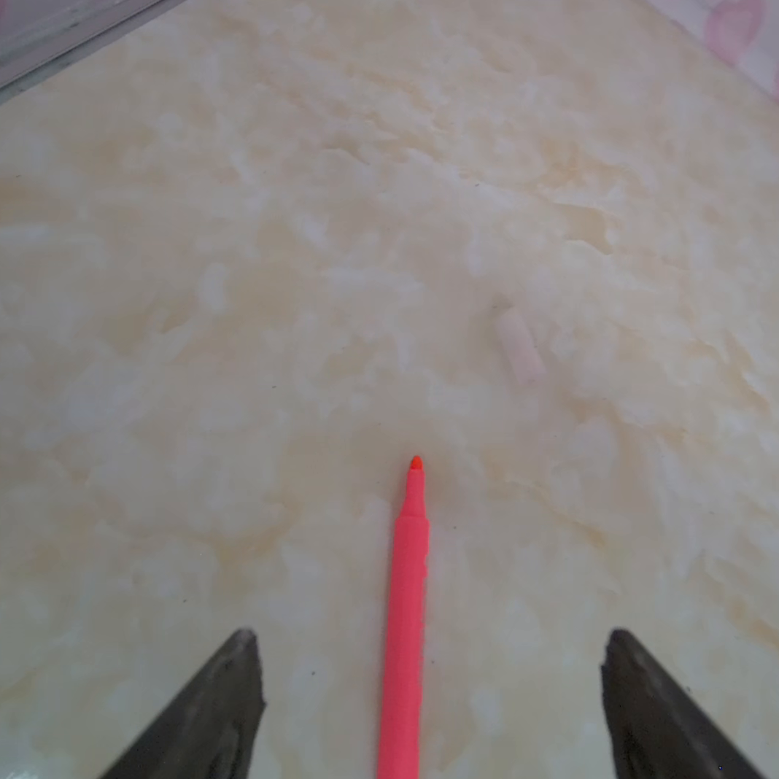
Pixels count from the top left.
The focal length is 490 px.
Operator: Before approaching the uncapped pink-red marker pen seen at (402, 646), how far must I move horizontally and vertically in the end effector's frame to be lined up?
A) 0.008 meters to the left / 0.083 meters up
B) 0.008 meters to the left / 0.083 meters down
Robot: B
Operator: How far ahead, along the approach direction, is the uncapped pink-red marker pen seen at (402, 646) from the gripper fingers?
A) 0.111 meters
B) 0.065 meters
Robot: B
